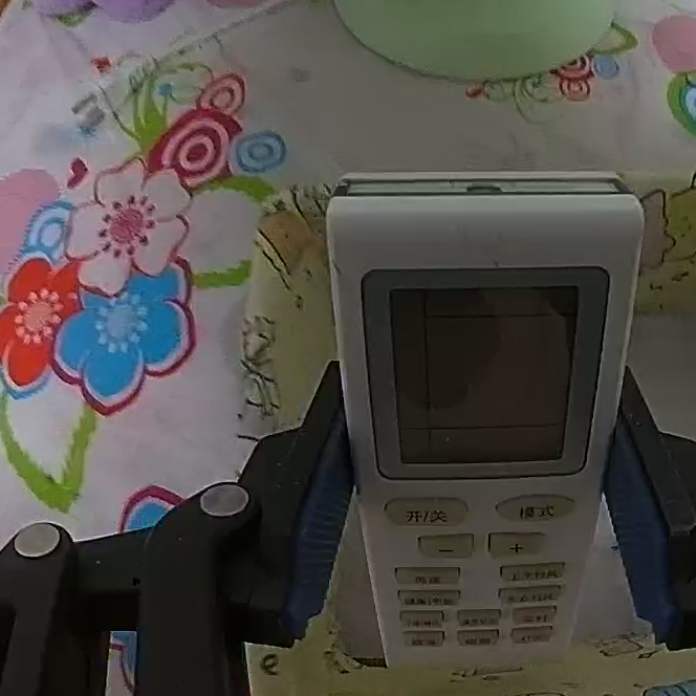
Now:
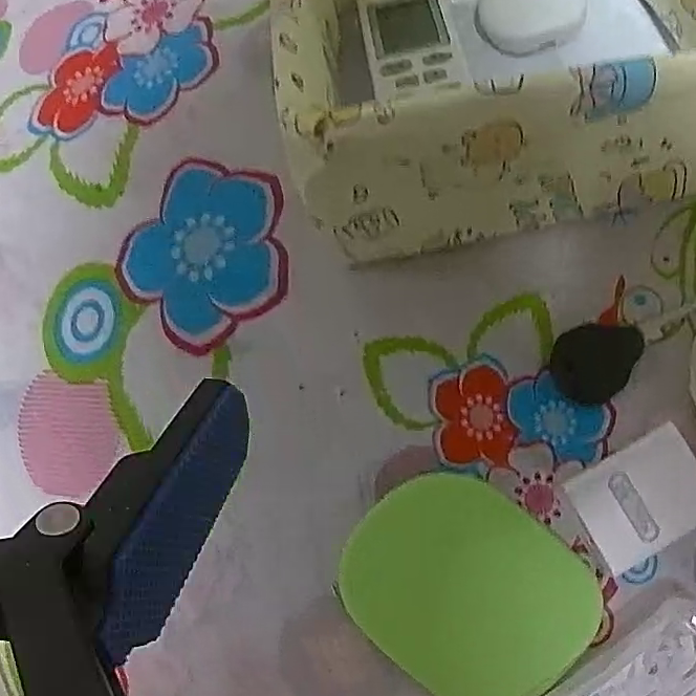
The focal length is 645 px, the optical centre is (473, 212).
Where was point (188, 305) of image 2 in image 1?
hidden
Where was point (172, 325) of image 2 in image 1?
[133, 680]
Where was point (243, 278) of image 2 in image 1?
hidden
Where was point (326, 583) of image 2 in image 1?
out of view
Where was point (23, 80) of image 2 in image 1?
out of view
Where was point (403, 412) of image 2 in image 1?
out of view
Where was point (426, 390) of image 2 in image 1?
out of view
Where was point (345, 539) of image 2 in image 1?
out of view
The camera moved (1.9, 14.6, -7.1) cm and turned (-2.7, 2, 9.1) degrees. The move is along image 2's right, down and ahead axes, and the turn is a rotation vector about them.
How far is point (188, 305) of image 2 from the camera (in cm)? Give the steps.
Match in image 1: hidden, so can't triangulate
Depth ≈ 25.8 cm
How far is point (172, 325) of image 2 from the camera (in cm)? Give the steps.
Match in image 1: (133, 680)
Lens distortion: too large to triangulate
Depth ≈ 25.3 cm
